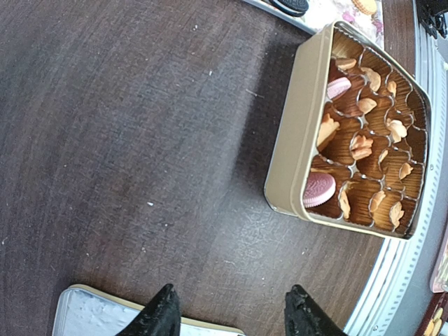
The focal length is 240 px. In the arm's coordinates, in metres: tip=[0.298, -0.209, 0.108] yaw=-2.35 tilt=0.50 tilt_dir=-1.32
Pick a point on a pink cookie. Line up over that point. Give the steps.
Pink cookie: at (320, 183)
Spot straight below the gripper: (199, 237)
Error right in the picture ≈ 0.094 m
Error up in the picture ≈ 0.046 m
Picture right, in the arm's axes = (cos(yaw), sin(yaw)) = (cos(-2.35), sin(-2.35)) = (-0.703, -0.711)
Picture up, in the arm's axes = (-sin(yaw), cos(yaw)) = (0.711, -0.703)
Move = error right × picture right + error up × picture up = 0.094 × (-0.703, -0.711) + 0.046 × (0.711, -0.703) = (-0.033, -0.099) m
Goal = tip + move = (0.298, -0.209) + (-0.033, -0.099) = (0.265, -0.308) m
Distance to move = √((-0.033)² + (-0.099)²) = 0.104 m
Lined up before the move (within 0.02 m)? 0.104 ≥ 0.02, so no
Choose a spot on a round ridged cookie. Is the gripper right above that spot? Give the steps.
Round ridged cookie: at (367, 8)
Spot straight below the gripper: (199, 237)
Error right in the picture ≈ 0.220 m
Error up in the picture ≈ 0.286 m
Picture right, in the arm's axes = (cos(yaw), sin(yaw)) = (cos(-2.35), sin(-2.35)) = (-0.703, -0.711)
Picture up, in the arm's axes = (-sin(yaw), cos(yaw)) = (0.711, -0.703)
Move = error right × picture right + error up × picture up = 0.220 × (-0.703, -0.711) + 0.286 × (0.711, -0.703) = (0.049, -0.357) m
Goal = tip + move = (0.298, -0.209) + (0.049, -0.357) = (0.347, -0.566) m
Distance to move = √(0.049² + (-0.357)²) = 0.360 m
Lined up (within 0.02 m)? 0.360 ≥ 0.02, so no
